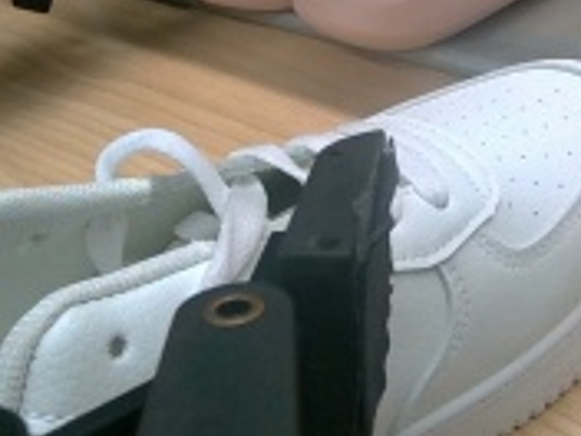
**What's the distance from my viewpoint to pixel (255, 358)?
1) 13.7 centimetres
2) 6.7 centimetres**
2

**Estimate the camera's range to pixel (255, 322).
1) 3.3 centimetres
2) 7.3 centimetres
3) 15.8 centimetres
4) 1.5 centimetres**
2

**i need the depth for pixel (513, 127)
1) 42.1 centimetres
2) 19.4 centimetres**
2

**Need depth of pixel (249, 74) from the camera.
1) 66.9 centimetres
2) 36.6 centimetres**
2

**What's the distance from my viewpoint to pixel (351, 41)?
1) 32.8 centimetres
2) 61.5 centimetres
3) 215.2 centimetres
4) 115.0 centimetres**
1

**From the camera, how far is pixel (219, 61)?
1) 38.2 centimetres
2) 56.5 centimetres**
1

